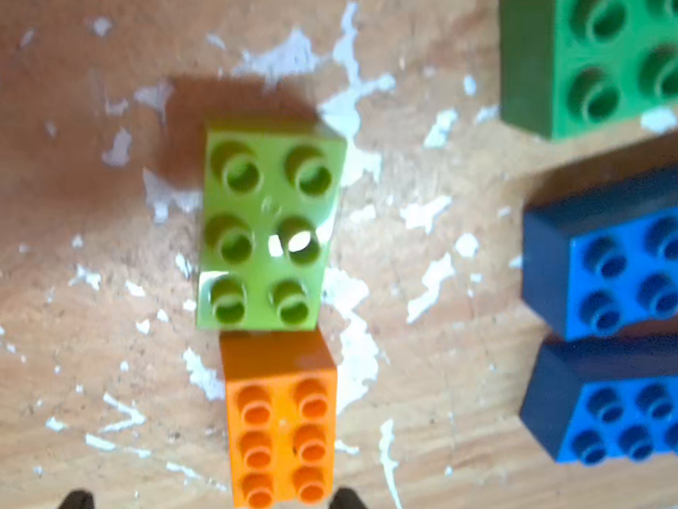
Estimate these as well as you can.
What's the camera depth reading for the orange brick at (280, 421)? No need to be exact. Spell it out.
Fourteen centimetres.
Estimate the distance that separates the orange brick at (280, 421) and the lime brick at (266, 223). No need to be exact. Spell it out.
Six centimetres.
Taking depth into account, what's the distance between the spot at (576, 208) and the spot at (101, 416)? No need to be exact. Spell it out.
Fifteen centimetres.
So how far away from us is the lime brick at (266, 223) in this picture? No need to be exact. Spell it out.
Eleven centimetres.
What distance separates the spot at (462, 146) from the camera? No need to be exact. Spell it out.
Fourteen centimetres.
